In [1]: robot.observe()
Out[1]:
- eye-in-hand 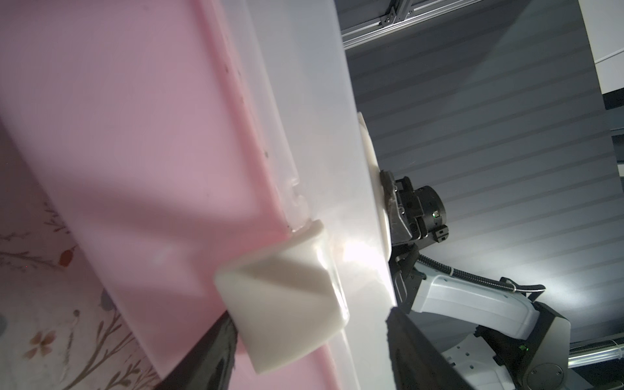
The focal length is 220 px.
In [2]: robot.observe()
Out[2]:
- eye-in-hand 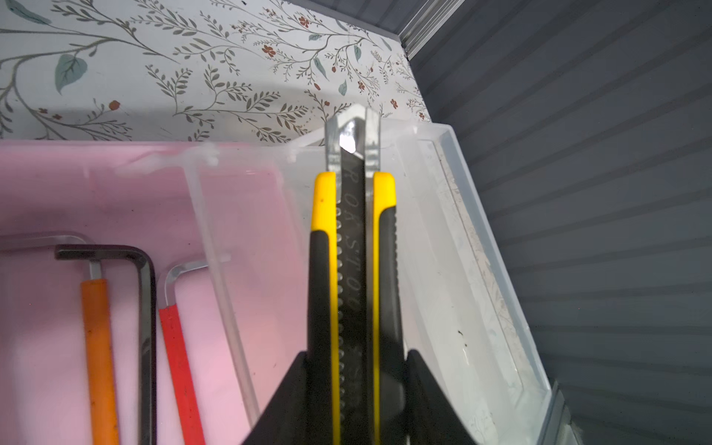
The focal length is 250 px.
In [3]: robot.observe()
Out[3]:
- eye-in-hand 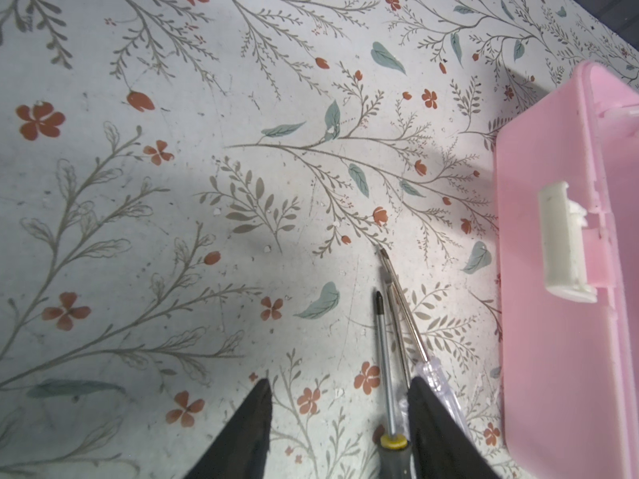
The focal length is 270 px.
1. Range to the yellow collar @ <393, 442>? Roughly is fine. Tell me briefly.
About 0.14 m.
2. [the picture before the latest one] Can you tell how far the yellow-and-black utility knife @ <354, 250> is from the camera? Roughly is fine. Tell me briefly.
Somewhere near 0.09 m.
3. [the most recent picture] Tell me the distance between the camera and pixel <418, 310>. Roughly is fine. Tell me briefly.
0.17 m or so.
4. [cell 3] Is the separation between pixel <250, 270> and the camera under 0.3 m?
Yes
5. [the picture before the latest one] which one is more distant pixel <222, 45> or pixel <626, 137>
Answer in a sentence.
I'd go with pixel <626, 137>.
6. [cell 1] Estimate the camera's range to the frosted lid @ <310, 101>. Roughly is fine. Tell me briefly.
Close to 0.09 m.
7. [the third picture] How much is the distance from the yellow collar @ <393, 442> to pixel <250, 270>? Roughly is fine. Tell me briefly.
roughly 0.11 m
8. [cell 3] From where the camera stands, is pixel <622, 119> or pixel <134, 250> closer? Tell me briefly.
pixel <134, 250>
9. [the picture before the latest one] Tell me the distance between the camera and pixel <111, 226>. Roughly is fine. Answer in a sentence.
It's 0.17 m away.
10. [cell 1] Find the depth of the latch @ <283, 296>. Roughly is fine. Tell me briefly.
Close to 0.09 m.
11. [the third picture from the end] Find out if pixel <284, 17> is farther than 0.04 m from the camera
Yes
